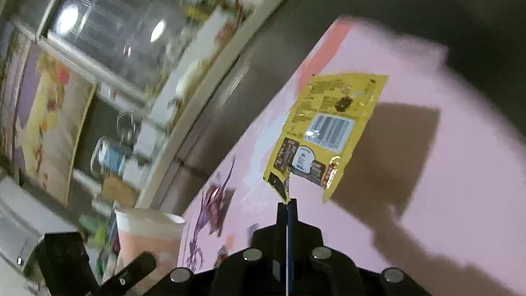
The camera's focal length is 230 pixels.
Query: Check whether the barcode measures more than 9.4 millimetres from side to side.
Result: yes
